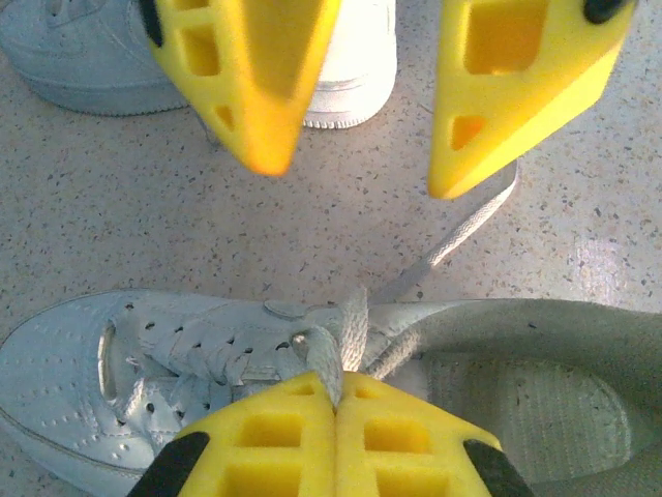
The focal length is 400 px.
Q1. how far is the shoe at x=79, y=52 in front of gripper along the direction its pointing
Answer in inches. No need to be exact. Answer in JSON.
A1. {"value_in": 8}

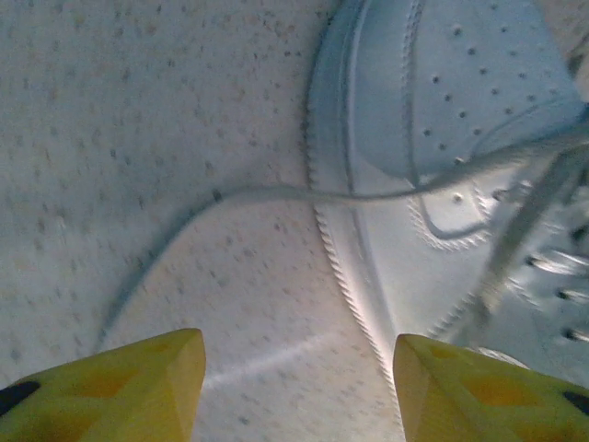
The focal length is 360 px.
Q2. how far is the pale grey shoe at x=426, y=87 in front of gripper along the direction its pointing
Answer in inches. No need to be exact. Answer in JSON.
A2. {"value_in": 2}

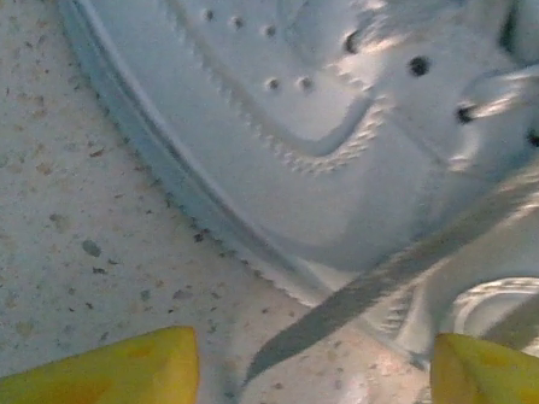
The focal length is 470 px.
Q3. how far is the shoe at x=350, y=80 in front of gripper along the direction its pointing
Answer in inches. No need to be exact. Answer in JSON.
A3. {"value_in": 1}

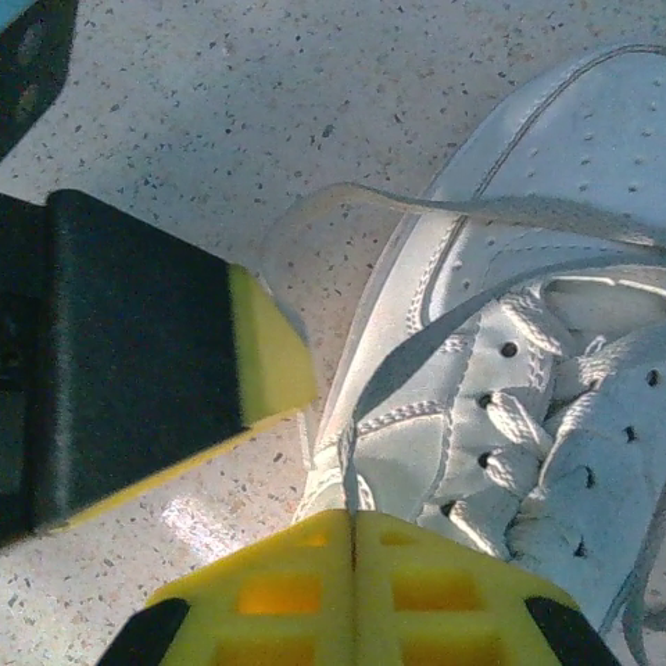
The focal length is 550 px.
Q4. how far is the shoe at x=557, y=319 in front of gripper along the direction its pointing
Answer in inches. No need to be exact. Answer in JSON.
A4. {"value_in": 2}

